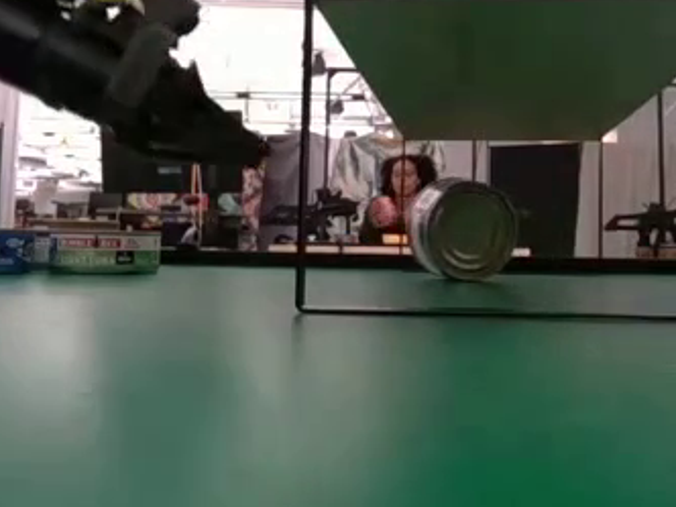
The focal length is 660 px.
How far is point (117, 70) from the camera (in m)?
0.363
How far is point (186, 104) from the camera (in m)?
0.431
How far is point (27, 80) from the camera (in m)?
0.417
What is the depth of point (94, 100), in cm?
42.3
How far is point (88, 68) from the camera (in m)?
0.418
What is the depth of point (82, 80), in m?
0.418
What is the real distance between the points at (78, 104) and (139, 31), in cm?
9.1
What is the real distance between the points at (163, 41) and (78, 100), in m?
0.094
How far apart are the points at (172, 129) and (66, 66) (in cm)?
7.6
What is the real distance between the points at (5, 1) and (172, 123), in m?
0.125
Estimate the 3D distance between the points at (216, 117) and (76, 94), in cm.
8.7
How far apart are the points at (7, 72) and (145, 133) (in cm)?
9.4
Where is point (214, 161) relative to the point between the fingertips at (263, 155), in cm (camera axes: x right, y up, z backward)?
-3.7, -0.4, -0.8
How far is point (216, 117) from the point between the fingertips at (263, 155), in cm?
5.1
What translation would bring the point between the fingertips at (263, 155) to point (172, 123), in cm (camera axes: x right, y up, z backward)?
-4.5, 1.9, 5.5
